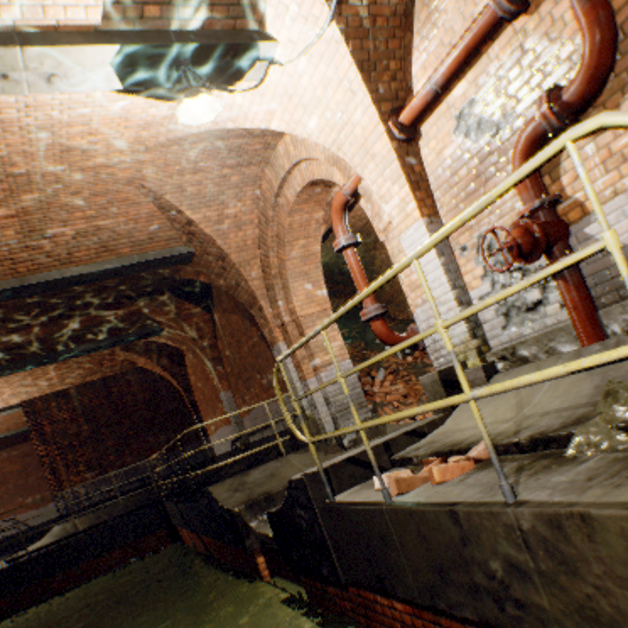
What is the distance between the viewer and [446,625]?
329 cm

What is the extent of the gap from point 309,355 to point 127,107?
16.3 ft

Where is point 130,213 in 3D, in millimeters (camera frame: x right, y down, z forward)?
(-2797, -1492, 8726)

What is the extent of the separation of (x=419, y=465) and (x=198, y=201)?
6.02m

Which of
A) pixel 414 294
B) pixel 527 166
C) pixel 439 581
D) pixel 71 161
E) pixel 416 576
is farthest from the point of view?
pixel 71 161

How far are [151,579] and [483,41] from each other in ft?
50.0

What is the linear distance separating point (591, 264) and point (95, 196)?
6625 millimetres

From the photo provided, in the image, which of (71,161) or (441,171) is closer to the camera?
(441,171)

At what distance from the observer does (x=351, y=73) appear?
18.3 ft

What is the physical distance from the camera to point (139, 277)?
1149 centimetres

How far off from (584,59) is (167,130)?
4935 mm

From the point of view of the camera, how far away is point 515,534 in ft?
7.88

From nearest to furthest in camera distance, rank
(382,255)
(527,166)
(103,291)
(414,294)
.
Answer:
(527,166) → (414,294) → (103,291) → (382,255)

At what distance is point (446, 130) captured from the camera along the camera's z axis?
213 inches

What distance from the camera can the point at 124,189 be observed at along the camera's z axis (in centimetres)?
817

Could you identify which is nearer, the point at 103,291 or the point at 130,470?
the point at 103,291

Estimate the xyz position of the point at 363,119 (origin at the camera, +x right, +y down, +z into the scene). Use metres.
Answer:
(0.54, -1.99, 5.85)

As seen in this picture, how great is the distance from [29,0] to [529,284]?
449 cm

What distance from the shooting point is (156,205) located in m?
8.78

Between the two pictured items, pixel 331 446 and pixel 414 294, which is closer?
pixel 414 294

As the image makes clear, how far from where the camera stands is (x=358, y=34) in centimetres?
542

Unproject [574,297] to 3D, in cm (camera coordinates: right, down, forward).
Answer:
(213, -11, 431)

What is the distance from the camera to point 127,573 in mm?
14613
